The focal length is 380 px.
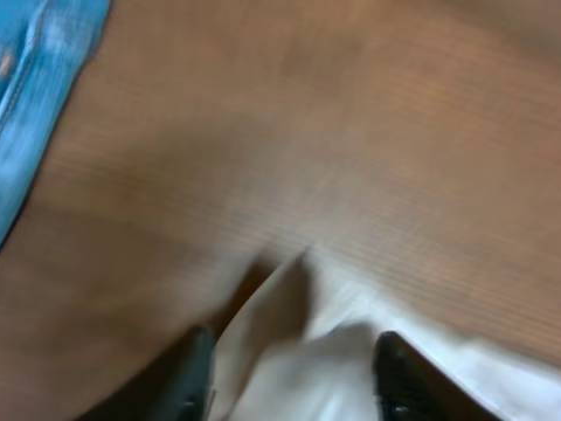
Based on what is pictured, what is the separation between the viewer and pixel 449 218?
0.590 feet

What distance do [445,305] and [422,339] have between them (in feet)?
0.064

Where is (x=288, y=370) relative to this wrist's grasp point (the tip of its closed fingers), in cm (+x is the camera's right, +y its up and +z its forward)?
(0.0, -3.0, 5.8)

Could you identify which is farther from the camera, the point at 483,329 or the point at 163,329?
the point at 483,329

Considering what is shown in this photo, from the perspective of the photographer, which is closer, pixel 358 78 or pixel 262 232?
pixel 262 232

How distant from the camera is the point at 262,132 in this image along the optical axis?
168 millimetres

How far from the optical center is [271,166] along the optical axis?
0.547ft

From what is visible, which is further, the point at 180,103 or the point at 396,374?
the point at 180,103

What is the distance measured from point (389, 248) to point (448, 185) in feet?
0.150

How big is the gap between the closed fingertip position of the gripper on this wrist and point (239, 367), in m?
0.064

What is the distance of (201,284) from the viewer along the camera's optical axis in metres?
0.152

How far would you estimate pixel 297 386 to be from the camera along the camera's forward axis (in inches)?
6.00

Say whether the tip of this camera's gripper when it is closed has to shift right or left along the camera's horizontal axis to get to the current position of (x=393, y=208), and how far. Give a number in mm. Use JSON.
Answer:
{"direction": "right", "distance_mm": 49}

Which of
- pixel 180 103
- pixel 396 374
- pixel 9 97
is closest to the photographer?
pixel 396 374

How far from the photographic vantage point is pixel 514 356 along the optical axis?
0.572 ft

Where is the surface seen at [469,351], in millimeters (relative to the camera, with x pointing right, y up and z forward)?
(87, -65, 170)

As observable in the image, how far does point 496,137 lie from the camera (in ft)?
0.635

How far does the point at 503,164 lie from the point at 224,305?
15.6 centimetres

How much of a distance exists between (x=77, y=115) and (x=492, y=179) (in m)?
0.194

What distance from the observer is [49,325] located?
0.457ft

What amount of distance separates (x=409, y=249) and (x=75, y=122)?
0.498 feet

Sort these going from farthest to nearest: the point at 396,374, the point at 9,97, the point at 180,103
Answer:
the point at 180,103 → the point at 9,97 → the point at 396,374

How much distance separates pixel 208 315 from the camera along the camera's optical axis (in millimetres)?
151

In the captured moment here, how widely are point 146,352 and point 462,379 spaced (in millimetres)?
137

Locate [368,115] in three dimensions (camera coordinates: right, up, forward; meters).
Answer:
(0.042, 0.046, 0.181)

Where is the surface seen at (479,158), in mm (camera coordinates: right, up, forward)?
(102, 27, 189)

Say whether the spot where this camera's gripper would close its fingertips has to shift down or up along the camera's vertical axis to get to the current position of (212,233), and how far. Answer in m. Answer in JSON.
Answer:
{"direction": "up", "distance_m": 0.025}
